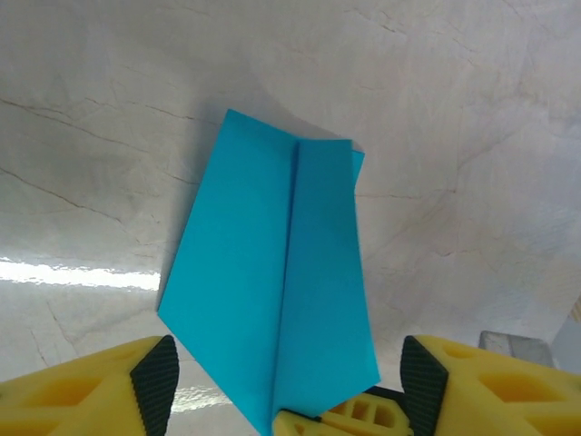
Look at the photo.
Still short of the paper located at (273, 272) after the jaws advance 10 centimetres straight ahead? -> No
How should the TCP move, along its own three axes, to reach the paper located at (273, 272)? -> It's 0.6 centimetres to the left, 2.6 centimetres down and 7.4 centimetres forward in the gripper's frame.
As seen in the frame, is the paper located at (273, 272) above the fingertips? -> Yes.
